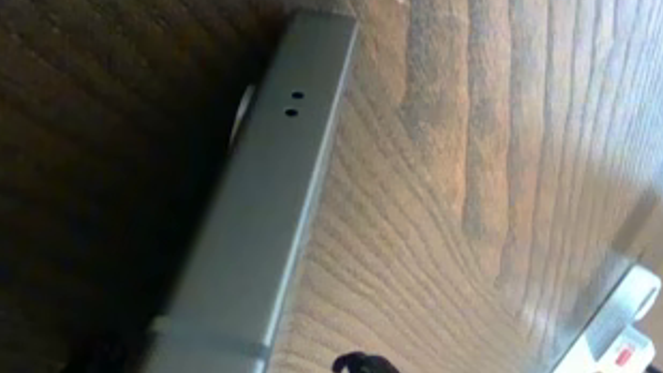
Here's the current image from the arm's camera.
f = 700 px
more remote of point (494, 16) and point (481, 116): point (481, 116)
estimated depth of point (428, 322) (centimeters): 23
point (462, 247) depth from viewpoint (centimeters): 21
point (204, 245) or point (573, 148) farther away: point (573, 148)
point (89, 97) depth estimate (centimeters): 7
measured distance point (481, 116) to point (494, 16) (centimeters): 3
